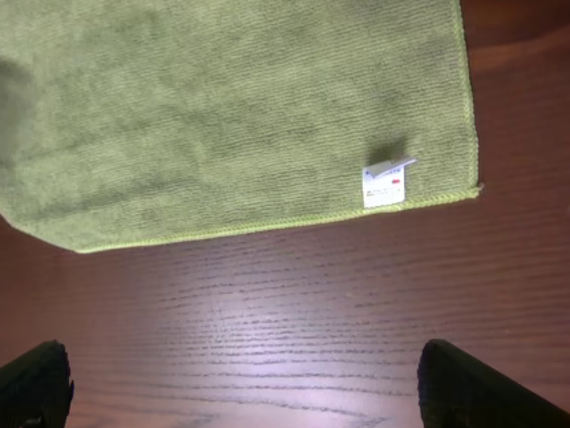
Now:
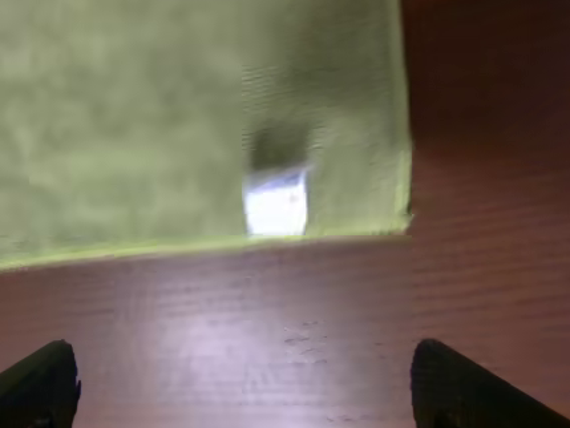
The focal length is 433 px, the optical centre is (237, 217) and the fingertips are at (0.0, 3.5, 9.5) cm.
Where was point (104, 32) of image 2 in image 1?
[256, 77]
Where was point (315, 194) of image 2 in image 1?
[410, 177]
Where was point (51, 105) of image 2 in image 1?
[218, 127]
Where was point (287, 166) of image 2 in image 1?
[391, 160]
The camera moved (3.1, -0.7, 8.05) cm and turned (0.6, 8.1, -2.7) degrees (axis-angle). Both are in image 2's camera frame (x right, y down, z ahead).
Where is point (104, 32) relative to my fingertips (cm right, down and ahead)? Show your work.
Match in image 1: (256, 77)
Lens distortion: small
With the camera's turn undone = (256, 77) rotated by (-0.6, -8.1, 2.7) degrees = (201, 81)
Disparity in x = 201 - 104 = 97 px
Pixels from centre = 201 - 237 = -36 px
Depth = (focal length · move right - pixels from centre · move ahead) / disparity = (433 · 3.1 - (-36) · 8.05) / 97 = (1342.3 - (-289.8)) / 97 = 1632.1 / 97 = 16.8 cm
Right of the camera = (x - centre x) · depth / focal length = (104 - 237) · 16.8 / 433 = -5.2 cm
Down from the camera = (y - centre y) · depth / focal length = (32 - 217) · 16.8 / 433 = -7.2 cm
From the fingertips = (right, down, depth) - fingertips = (-5.2, -7.2, 16.8) - (0.0, 3.5, 9.5) = (-5.2, -10.7, 7.3) cm
Would closing now pinch that exact spot? no
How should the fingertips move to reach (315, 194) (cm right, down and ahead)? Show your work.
Match in image 1: (410, 177)
Lens distortion: small
With the camera's turn undone = (410, 177) rotated by (-0.6, -8.1, 2.7) degrees = (344, 190)
Disparity in x = 344 - 315 = 29 px
Pixels from centre = 344 - 237 = 107 px
Depth = (focal length · move right - pixels from centre · move ahead) / disparity = (433 · 3.1 - 107 · 8.05) / 29 = (1342.3 - 861.35) / 29 = 480.95 / 29 = 16.6 cm
Right of the camera = (x - centre x) · depth / focal length = (315 - 237) · 16.6 / 433 = 3.0 cm
Down from the camera = (y - centre y) · depth / focal length = (194 - 217) · 16.6 / 433 = -0.9 cm
From the fingertips = (right, down, depth) - fingertips = (3.0, -0.9, 16.6) - (0.0, 3.5, 9.5) = (3.0, -4.4, 7.1) cm
Would closing now pinch that exact spot? no
